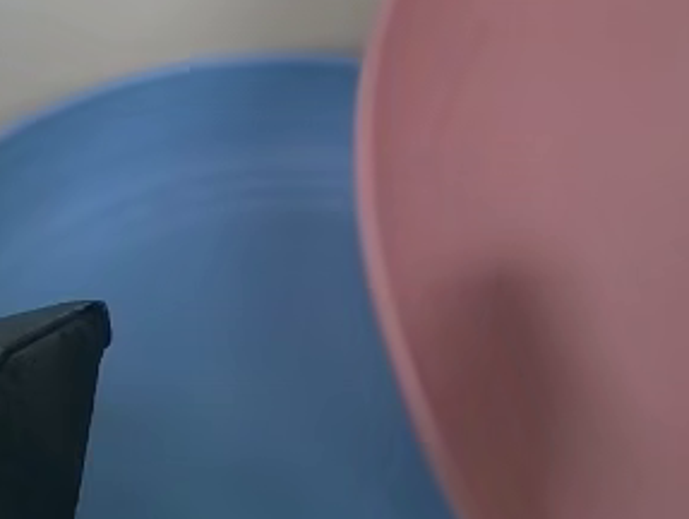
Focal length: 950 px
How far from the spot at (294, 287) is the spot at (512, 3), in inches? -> 2.4 in or so.
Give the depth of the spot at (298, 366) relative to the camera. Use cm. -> Roughly 16.0 cm from the viewpoint.
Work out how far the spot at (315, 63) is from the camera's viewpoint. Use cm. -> Somewhere near 16.4 cm.
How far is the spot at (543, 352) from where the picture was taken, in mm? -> 138 mm or so.
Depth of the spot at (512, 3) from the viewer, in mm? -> I'd say 164 mm.
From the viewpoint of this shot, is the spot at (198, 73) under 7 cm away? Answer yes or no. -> No
